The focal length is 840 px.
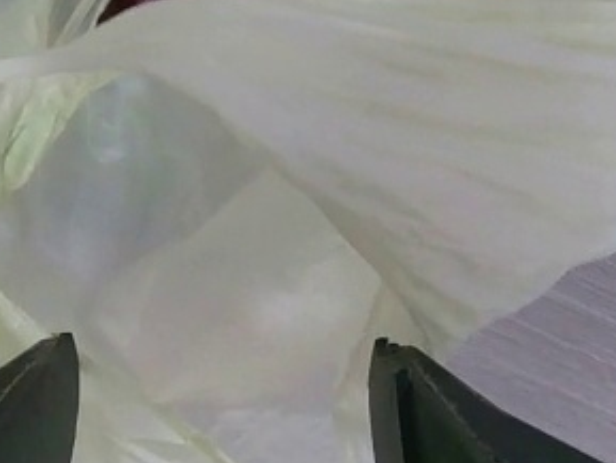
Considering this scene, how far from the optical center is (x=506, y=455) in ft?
0.310

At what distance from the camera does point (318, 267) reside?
19.0 centimetres

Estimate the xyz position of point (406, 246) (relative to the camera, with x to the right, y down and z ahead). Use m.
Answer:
(0.019, 0.003, 0.166)

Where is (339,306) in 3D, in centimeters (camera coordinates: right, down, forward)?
(0.7, 1.7, 18.7)

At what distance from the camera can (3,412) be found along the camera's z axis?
0.103 meters

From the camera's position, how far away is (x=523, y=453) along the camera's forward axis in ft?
0.314

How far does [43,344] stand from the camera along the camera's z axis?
138 millimetres

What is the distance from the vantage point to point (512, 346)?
0.328 m

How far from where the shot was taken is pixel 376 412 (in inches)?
5.99

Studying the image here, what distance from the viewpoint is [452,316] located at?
172mm

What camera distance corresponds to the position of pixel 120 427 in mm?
194

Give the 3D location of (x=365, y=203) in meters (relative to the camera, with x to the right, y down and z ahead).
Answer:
(0.011, -0.005, 0.161)
